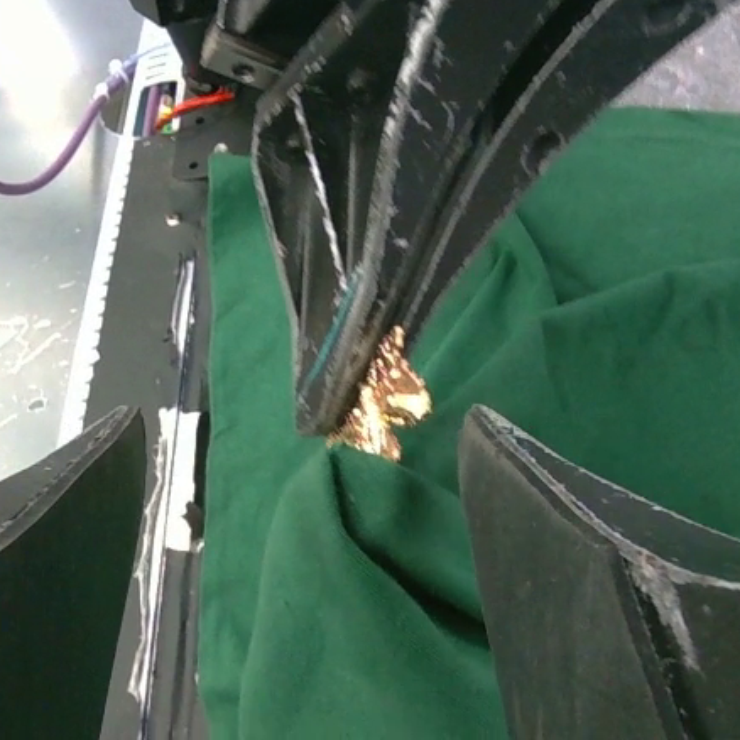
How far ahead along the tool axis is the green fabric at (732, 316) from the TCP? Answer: 12.2 centimeters
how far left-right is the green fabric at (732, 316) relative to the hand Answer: 18.3 centimeters to the right
